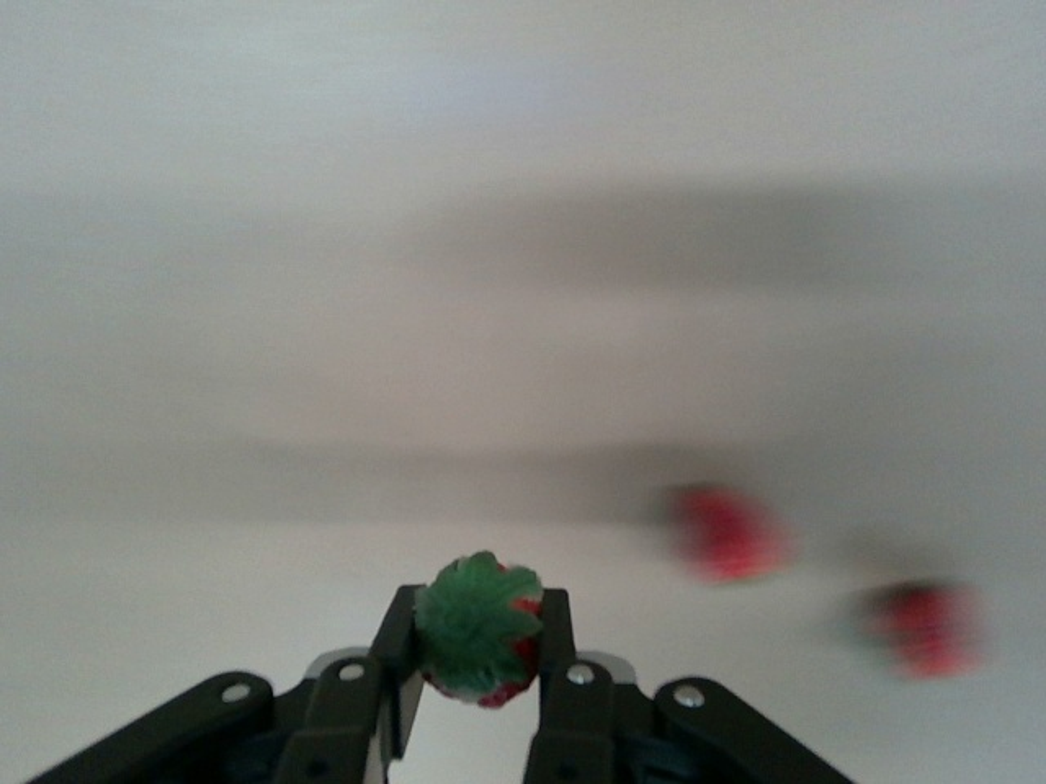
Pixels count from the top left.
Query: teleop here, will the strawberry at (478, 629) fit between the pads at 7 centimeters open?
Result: yep
